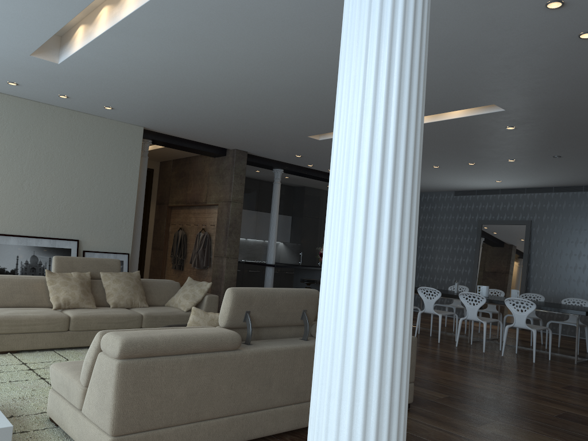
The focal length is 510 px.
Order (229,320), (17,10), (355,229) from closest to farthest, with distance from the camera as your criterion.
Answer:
1. (355,229)
2. (229,320)
3. (17,10)

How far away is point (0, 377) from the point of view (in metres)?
4.06

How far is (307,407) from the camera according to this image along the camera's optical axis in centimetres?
338

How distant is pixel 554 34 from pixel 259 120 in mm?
4085

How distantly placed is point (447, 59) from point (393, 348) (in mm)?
4137

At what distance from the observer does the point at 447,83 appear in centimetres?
508

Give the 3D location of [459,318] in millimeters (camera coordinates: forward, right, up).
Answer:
(11694, 3791, -2262)

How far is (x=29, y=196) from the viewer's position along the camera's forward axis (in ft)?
22.9

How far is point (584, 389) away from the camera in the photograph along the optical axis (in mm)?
5431

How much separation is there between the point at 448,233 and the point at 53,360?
31.6 feet

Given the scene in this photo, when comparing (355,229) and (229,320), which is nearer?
(355,229)

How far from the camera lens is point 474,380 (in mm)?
5417

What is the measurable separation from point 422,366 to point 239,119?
13.3 ft

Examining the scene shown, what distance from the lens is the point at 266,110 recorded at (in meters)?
6.57

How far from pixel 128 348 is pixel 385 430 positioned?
1985 millimetres

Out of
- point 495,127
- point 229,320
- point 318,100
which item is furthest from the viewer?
point 495,127

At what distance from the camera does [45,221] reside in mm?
7110

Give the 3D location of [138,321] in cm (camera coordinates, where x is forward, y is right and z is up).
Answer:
(570, -174, -113)

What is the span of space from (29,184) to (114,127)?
4.93 ft

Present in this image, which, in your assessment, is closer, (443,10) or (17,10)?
(443,10)

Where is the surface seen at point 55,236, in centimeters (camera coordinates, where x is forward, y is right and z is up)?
(721, -337, -23)

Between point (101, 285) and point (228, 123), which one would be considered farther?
point (228, 123)

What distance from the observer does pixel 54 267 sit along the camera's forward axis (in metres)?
5.80
